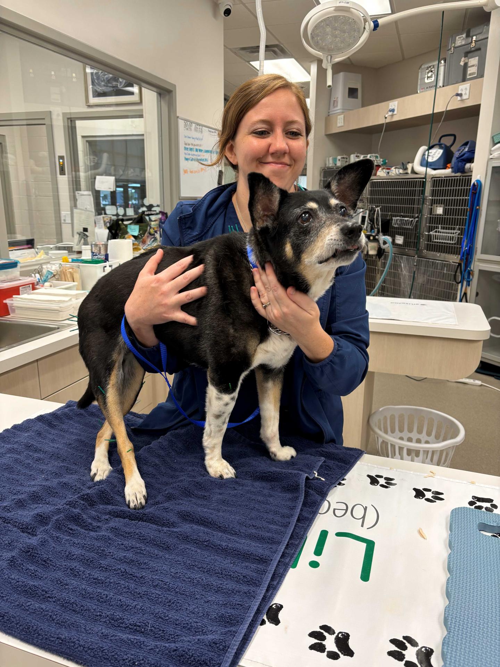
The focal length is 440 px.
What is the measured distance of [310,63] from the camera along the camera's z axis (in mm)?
6562

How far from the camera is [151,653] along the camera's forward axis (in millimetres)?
645

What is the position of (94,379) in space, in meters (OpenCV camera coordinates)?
(-0.42, 0.12, 1.20)

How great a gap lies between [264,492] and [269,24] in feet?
19.4

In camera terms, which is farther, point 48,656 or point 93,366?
point 93,366

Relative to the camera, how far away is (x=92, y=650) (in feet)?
2.13

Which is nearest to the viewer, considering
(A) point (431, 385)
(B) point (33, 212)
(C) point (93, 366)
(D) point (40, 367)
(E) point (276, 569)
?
(E) point (276, 569)

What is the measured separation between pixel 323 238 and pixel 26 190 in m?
2.58

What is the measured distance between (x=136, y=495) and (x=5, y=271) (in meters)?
1.96

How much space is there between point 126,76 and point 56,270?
187 centimetres

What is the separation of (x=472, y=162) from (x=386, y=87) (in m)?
3.24

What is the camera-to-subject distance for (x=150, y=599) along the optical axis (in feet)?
2.43

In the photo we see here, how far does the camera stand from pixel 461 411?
3645 mm

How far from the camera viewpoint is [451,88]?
470cm

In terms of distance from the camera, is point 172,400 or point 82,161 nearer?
point 172,400

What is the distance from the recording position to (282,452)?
125 centimetres

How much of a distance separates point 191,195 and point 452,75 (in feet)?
10.1

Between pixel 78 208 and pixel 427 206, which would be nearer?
pixel 78 208

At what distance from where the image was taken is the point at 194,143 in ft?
15.4

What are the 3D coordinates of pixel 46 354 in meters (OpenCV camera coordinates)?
(-0.92, 0.09, 2.00)

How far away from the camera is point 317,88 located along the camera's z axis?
597 cm

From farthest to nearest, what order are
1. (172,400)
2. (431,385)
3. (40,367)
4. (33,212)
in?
(431,385) → (33,212) → (40,367) → (172,400)

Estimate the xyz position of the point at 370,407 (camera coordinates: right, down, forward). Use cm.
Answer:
(73, 45, 268)
